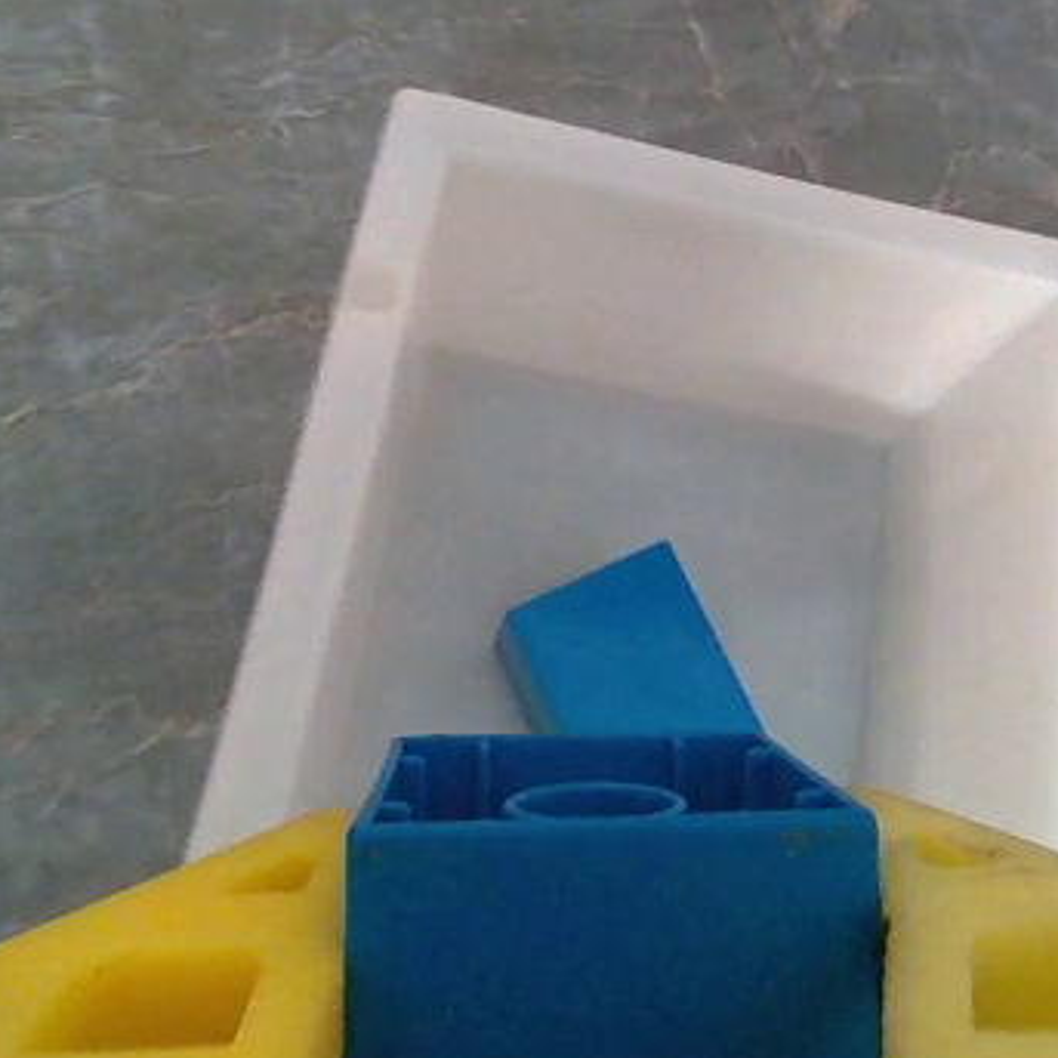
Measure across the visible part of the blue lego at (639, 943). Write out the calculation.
Actual size ≈ 3.1 cm
Endpoints: (347, 943), (880, 943)
Size in pixels = 880 − 347 = 533 px
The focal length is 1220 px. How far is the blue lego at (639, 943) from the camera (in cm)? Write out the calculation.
Depth = focal length × actual size / size in pixels = 1220 × 3.1 / 533 = 7.1 cm
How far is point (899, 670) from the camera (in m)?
0.234
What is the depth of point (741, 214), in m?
0.189
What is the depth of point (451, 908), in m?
0.064
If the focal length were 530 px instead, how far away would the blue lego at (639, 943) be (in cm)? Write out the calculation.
Depth = focal length × actual size / size in pixels = 530 × 3.1 / 533 = 3.1 cm
